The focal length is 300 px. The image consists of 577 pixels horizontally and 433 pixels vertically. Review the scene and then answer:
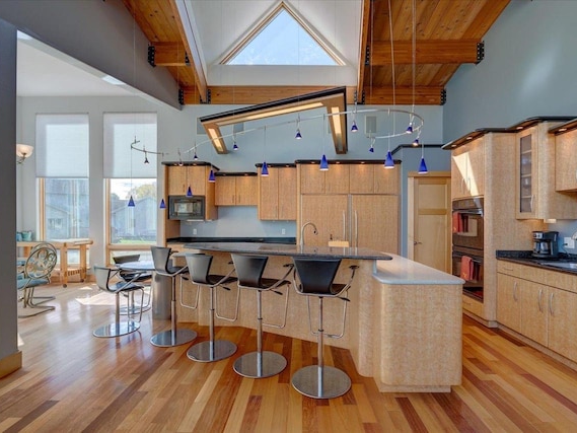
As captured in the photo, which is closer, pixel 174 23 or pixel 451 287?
pixel 451 287

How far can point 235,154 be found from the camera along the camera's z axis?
631cm

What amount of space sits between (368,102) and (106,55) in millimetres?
4546

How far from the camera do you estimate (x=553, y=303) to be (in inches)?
113

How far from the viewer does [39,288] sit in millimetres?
6004

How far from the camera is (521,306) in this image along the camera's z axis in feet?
10.8

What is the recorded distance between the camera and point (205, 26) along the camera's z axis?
17.9ft

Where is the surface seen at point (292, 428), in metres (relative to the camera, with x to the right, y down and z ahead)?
(0.03, 1.37, 1.97)

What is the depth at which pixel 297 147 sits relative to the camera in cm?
624

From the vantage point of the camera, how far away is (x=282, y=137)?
20.6 ft

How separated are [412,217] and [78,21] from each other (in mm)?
5495

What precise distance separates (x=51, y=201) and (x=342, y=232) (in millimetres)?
6181

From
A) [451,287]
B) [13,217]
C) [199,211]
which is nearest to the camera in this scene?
[451,287]

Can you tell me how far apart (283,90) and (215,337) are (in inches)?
186

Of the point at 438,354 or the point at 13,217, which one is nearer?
the point at 438,354

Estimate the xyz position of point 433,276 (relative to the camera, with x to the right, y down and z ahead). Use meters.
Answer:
(1.15, 0.47, 2.39)

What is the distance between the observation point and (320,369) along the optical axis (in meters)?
2.42

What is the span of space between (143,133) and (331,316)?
18.4ft

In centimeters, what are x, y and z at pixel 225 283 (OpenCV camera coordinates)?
(-62, 66, 303)

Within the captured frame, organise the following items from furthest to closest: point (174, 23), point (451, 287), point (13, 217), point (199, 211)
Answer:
1. point (199, 211)
2. point (174, 23)
3. point (13, 217)
4. point (451, 287)

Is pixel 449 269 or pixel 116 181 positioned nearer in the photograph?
pixel 449 269

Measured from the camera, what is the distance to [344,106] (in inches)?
170

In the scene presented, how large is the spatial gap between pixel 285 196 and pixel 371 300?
352cm
